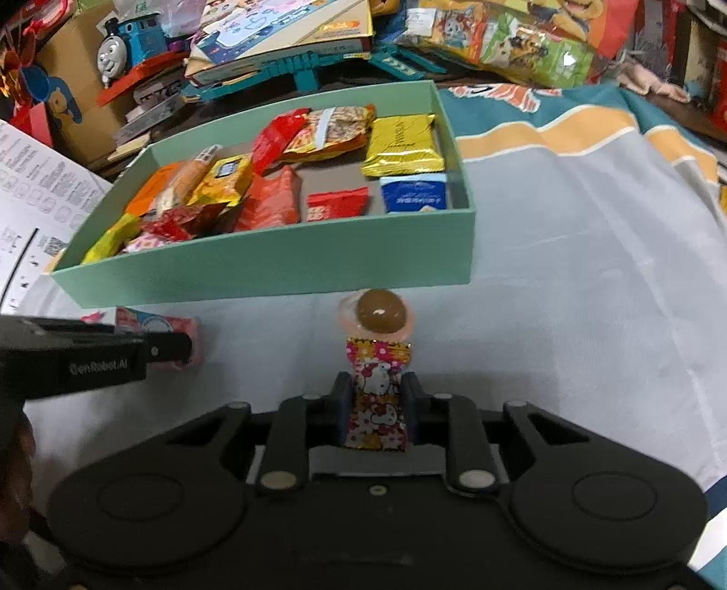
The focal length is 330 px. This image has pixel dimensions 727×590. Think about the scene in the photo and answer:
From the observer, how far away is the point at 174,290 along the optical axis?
228 millimetres

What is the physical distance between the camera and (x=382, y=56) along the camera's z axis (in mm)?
426

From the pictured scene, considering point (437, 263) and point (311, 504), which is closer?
point (311, 504)

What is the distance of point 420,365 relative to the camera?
7.16 inches

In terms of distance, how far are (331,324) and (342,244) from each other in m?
0.050

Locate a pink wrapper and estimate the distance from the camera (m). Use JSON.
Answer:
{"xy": [379, 311], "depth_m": 0.195}

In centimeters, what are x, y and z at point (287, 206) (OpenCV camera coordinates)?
(-7.2, -7.5, 25.9)

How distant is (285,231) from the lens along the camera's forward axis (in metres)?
0.180

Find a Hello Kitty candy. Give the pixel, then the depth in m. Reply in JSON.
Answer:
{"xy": [376, 400], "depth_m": 0.141}

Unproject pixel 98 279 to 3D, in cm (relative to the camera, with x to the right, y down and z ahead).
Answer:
(-24.1, -1.7, 21.9)

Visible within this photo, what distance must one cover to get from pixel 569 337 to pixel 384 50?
50.8 cm

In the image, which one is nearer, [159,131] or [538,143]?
[538,143]

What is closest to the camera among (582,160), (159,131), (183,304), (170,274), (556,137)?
(170,274)

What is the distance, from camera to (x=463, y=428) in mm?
76

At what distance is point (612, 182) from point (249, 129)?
15.88 inches

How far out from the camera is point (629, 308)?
17.7cm

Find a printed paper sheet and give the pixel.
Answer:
[36,191]

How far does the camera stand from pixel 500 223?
9.38 inches

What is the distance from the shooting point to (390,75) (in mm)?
469

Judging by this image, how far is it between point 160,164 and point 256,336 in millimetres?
358
